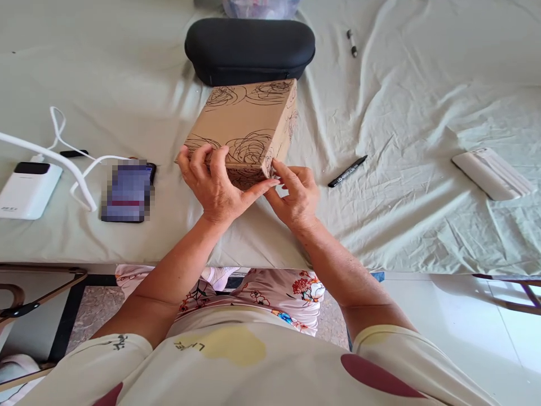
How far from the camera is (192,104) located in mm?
414

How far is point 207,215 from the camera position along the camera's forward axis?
0.272m

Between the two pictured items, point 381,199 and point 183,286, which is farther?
point 381,199

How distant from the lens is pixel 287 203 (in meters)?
0.278

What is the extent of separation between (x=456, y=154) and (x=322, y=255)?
1.497ft

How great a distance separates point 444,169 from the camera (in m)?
0.471

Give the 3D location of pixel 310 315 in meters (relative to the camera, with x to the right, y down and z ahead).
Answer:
(0.081, 0.316, 0.396)

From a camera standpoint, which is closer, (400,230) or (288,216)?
(288,216)

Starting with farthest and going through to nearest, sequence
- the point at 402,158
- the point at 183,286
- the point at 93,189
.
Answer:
the point at 402,158, the point at 93,189, the point at 183,286

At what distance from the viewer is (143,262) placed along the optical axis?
0.948 ft

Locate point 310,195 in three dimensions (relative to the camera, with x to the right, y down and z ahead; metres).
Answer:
(0.055, -0.014, 0.271)

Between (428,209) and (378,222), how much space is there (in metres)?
0.112

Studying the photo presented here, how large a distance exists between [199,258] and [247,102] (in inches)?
13.16

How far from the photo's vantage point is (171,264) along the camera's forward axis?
25.4cm

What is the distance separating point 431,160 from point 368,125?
172 mm

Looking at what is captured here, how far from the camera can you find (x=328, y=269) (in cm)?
30.9

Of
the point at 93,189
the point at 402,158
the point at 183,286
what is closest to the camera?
the point at 183,286

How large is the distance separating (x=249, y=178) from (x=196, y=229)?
0.139 metres

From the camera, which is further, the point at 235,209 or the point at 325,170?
the point at 325,170

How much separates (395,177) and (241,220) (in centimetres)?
35.4

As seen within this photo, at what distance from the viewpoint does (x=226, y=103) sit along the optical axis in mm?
281

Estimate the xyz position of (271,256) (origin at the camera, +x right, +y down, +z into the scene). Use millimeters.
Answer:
(0, 133, 336)

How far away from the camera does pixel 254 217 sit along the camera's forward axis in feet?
1.136
